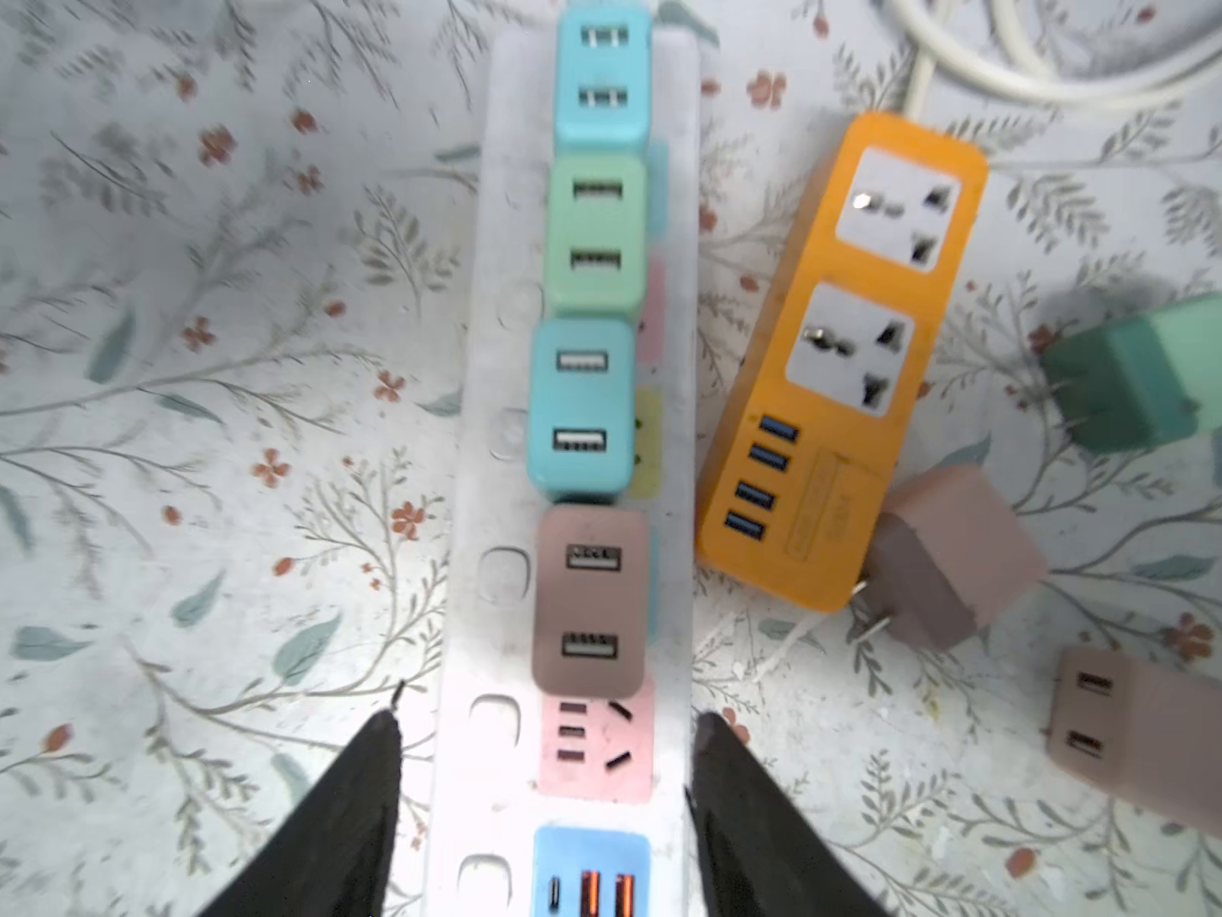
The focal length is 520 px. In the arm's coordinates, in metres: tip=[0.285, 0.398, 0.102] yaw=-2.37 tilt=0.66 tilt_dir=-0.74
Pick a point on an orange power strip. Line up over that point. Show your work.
Orange power strip: pixel (841, 358)
Where the gripper would land: (558, 712)
Offset right in the image ≈ 0.090 m
Offset up in the image ≈ 0.092 m
Image right, in the arm's axes = (cos(yaw), sin(yaw)) = (cos(-2.37), sin(-2.37)) = (-0.717, -0.697)
Image up, in the arm's axes = (-sin(yaw), cos(yaw)) = (0.697, -0.717)
Move = offset right × image right + offset up × image up = 0.090 × (-0.717, -0.697) + 0.092 × (0.697, -0.717) = (0.000, -0.129) m
New position = tip + move = (0.285, 0.398) + (0.000, -0.129) = (0.285, 0.269) m
Distance to move = √(0.000² + (-0.129)²) = 0.129 m
Lined up before moving (within 0.02 m)? 0.129 ≥ 0.02, so no
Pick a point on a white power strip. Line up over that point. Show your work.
White power strip: pixel (494, 635)
Where the gripper would land: (558, 712)
Offset right in the image ≈ -0.022 m
Offset up in the image ≈ 0.009 m
Image right, in the arm's axes = (cos(yaw), sin(yaw)) = (cos(-2.37), sin(-2.37)) = (-0.717, -0.697)
Image up, in the arm's axes = (-sin(yaw), cos(yaw)) = (0.697, -0.717)
Move = offset right × image right + offset up × image up = -0.022 × (-0.717, -0.697) + 0.009 × (0.697, -0.717) = (0.022, 0.009) m
New position = tip + move = (0.285, 0.398) + (0.022, 0.009) = (0.307, 0.407) m
Distance to move = √(0.022² + 0.009²) = 0.024 m
Lined up before moving (within 0.02 m)? 0.024 ≥ 0.02, so no
